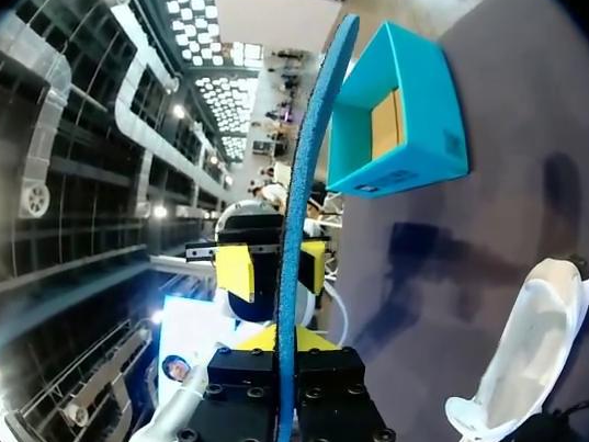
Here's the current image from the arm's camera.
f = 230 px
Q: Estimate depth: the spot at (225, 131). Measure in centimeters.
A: 739.8 centimetres.
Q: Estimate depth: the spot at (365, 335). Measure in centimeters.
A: 56.1 centimetres.
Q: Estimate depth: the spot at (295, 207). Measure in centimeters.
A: 7.5 centimetres.
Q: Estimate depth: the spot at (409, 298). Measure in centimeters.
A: 42.0 centimetres.
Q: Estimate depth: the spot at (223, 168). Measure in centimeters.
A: 764.0 centimetres.
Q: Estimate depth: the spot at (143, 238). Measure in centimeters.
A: 595.5 centimetres.
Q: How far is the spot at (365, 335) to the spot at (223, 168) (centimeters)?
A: 786.7 centimetres.
